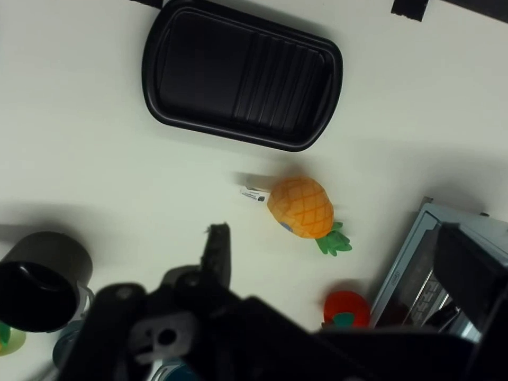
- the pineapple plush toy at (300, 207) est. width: 2.8 inches
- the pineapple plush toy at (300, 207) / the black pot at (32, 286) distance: 15.8 inches
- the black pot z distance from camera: 22.1 inches
